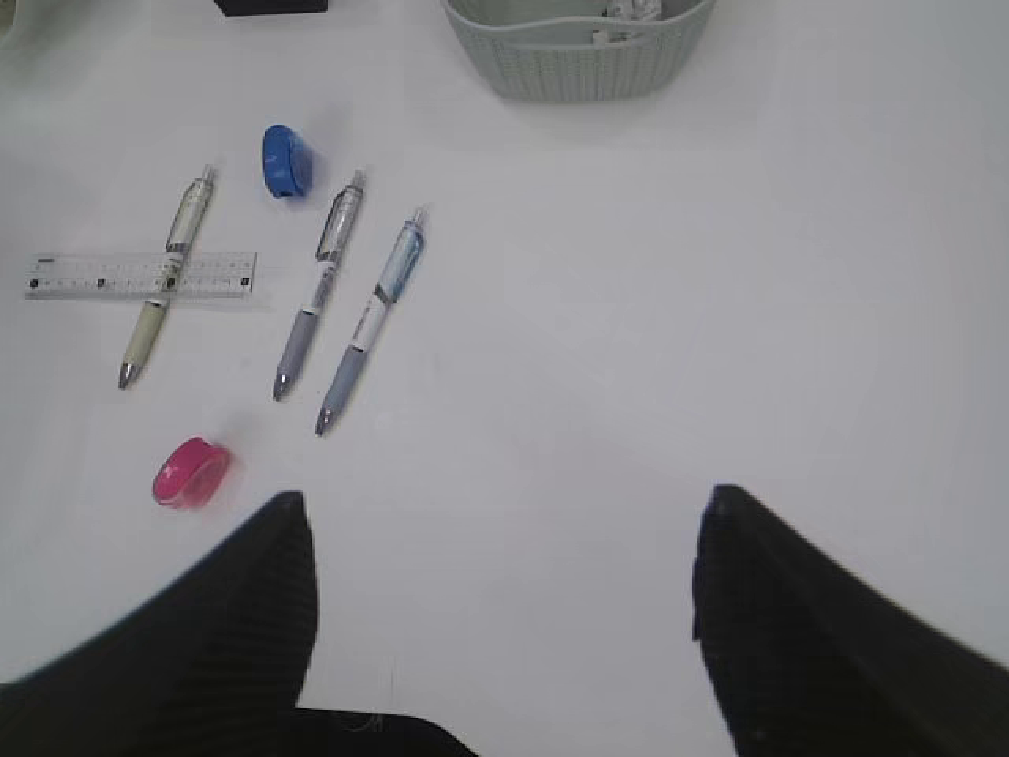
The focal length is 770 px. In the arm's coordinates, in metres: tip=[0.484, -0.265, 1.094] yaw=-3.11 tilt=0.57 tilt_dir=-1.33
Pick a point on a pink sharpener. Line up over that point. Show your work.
Pink sharpener: pixel (191, 473)
Spot straight below the gripper: (563, 466)
Offset right in the image ≈ -0.203 m
Offset up in the image ≈ -0.003 m
Image right, in the arm's axes = (cos(yaw), sin(yaw)) = (cos(-3.11), sin(-3.11)) = (-1.000, -0.032)
Image up, in the arm's axes = (-sin(yaw), cos(yaw)) = (0.032, -1.000)
Move = offset right × image right + offset up × image up = -0.203 × (-1.000, -0.032) + (-0.003) × (0.032, -1.000) = (0.203, 0.009) m
Goal = tip + move = (0.484, -0.265) + (0.203, 0.009) = (0.687, -0.256) m
Length of the move = √(0.203² + 0.009²) = 0.203 m
Already lined up (within 0.02 m)? 0.203 ≥ 0.02, so no
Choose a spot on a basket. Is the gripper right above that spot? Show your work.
Basket: pixel (533, 48)
Spot straight below the gripper: (563, 466)
Offset right in the image ≈ -0.010 m
Offset up in the image ≈ 0.218 m
Image right, in the arm's axes = (cos(yaw), sin(yaw)) = (cos(-3.11), sin(-3.11)) = (-1.000, -0.032)
Image up, in the arm's axes = (-sin(yaw), cos(yaw)) = (0.032, -1.000)
Move = offset right × image right + offset up × image up = -0.010 × (-1.000, -0.032) + 0.218 × (0.032, -1.000) = (0.017, -0.218) m
Goal = tip + move = (0.484, -0.265) + (0.017, -0.218) = (0.501, -0.483) m
Length of the move = √(0.017² + (-0.218)²) = 0.219 m
Lined up (within 0.02 m)? 0.219 ≥ 0.02, so no
